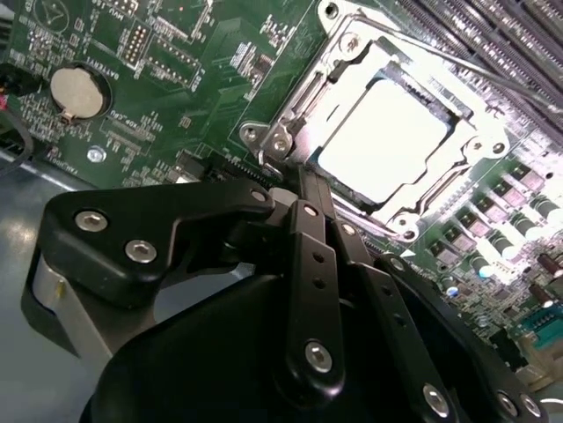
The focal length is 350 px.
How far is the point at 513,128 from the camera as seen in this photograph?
0.150 metres

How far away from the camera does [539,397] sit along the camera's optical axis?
0.196m

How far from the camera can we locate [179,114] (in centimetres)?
14.7

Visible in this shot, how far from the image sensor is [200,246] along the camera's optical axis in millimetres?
103

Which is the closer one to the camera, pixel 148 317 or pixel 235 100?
pixel 148 317

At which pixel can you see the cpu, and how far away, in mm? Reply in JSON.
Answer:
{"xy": [383, 146], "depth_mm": 146}

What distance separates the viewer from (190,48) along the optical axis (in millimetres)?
134

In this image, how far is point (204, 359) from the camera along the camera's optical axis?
0.208ft

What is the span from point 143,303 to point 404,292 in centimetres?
7.8

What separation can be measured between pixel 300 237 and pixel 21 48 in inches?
5.23

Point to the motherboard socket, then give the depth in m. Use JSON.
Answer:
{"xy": [290, 132], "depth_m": 0.145}

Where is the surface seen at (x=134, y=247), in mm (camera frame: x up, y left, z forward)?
(-8, 31, 74)

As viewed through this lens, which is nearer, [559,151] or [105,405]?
[105,405]

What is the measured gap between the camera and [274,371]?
2.56 inches

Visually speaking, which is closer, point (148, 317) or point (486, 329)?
point (148, 317)

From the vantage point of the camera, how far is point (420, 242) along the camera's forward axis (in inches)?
7.12

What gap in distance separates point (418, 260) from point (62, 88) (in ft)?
0.604

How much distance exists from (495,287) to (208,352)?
0.191 metres

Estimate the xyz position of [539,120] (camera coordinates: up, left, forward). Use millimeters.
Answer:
(37, -109, 144)
